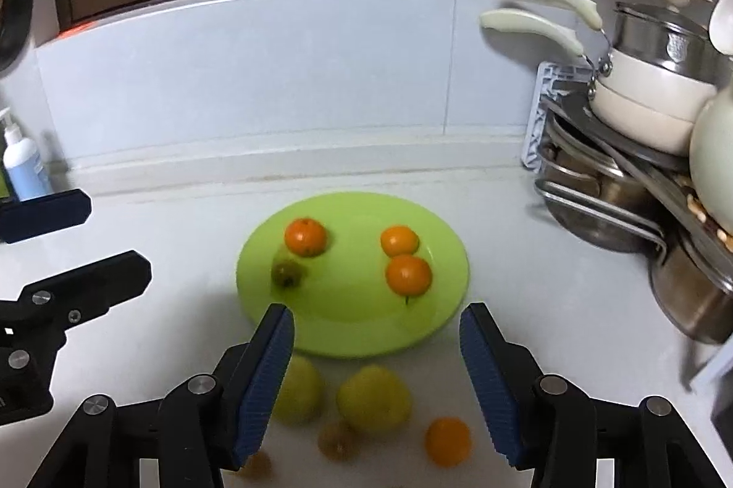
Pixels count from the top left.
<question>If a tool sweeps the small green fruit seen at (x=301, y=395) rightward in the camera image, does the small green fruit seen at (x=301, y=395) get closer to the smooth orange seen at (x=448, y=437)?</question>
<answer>yes</answer>
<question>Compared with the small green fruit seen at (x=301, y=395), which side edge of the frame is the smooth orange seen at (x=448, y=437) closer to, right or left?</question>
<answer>right</answer>
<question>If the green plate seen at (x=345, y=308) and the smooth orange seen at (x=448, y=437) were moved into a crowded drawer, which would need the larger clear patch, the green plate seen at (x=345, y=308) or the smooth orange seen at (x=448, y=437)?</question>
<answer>the green plate</answer>
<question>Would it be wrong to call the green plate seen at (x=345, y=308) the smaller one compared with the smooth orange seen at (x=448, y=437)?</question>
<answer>yes</answer>
